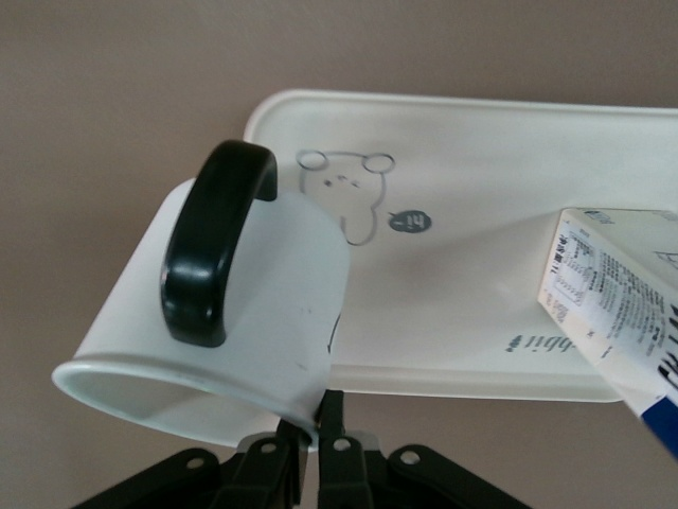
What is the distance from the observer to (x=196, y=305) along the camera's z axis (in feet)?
0.33

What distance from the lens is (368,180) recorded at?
0.859 feet

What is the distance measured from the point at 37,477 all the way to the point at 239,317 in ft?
1.42

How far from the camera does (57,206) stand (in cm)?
27.7

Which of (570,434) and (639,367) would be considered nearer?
(639,367)

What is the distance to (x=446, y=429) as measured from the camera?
14.09 inches

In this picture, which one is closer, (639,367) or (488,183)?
(639,367)

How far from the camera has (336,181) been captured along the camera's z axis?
0.26 m

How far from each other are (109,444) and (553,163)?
43.5cm

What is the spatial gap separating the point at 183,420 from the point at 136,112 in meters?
0.18

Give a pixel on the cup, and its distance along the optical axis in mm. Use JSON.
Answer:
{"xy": [222, 308], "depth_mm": 105}

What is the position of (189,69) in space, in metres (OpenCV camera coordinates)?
(-0.089, -0.111, 0.238)

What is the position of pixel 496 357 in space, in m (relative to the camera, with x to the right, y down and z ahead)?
(0.120, 0.077, 0.319)

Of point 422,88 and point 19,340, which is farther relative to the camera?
point 19,340

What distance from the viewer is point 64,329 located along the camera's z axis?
0.32 metres

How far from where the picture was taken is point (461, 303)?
29.9 cm

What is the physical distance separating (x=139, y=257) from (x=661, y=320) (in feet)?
0.74

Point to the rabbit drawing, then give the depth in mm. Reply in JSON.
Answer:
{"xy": [343, 190], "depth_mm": 265}

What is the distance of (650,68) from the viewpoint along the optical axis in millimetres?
232
